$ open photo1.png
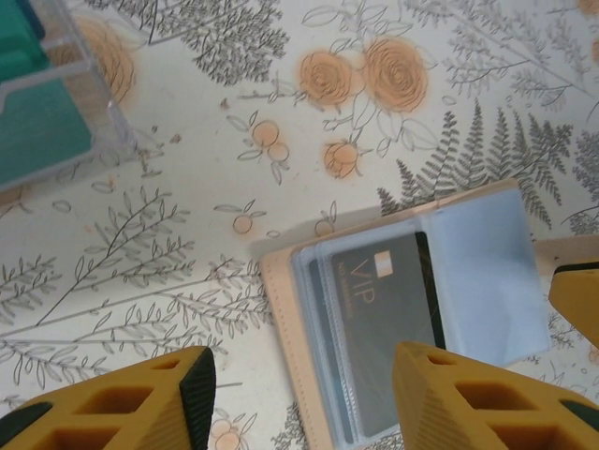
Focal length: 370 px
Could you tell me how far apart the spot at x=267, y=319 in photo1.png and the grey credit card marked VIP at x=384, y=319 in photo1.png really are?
0.054m
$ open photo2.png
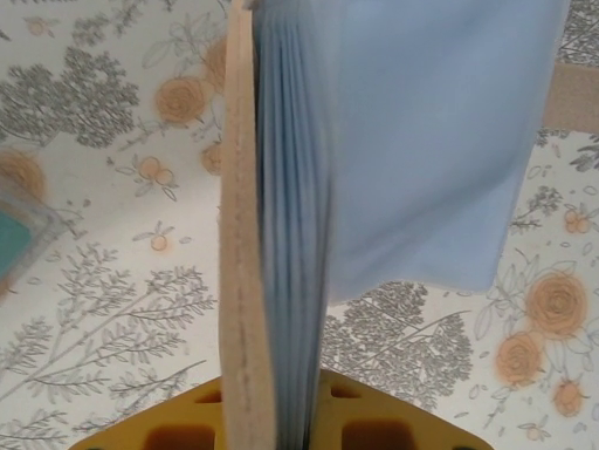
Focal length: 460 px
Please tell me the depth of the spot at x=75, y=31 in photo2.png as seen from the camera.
0.253m
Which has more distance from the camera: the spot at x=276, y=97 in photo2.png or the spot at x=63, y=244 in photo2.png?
the spot at x=63, y=244 in photo2.png
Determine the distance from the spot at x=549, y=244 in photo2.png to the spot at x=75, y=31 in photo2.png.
0.308m
